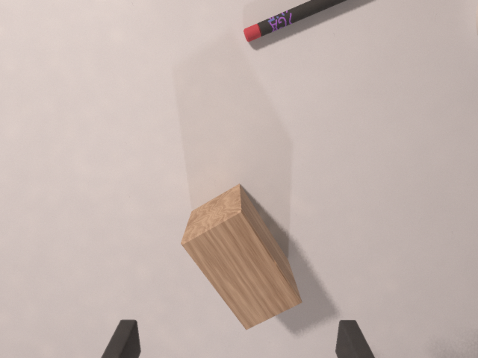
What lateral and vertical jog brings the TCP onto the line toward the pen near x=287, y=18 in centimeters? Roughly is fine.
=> right 4, then up 14
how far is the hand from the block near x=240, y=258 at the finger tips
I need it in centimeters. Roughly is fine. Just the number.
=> 12
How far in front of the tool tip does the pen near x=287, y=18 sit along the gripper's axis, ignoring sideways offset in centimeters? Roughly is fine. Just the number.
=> 17
